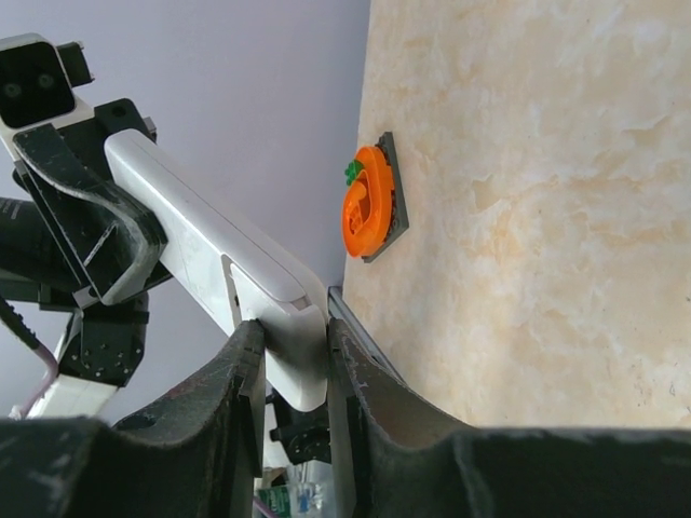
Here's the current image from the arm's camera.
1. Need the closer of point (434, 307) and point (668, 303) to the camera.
Of point (434, 307) and point (668, 303), the camera is closer to point (668, 303).
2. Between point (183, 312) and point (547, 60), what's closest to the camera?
Between point (183, 312) and point (547, 60), the one more in the foreground is point (547, 60).
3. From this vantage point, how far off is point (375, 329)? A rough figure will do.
The z-distance from the camera to point (375, 329) is 65 cm.
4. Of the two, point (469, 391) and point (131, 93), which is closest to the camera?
Comparing how far point (469, 391) and point (131, 93) are from the camera, the nearer is point (469, 391).
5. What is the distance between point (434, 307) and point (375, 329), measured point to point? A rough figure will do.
The vector from point (434, 307) to point (375, 329) has a length of 17 cm.
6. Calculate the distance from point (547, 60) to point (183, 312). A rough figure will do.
The real-world distance between point (547, 60) and point (183, 312) is approximately 63 cm.
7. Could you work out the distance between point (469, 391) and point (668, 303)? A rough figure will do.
The distance of point (469, 391) from point (668, 303) is about 21 cm.
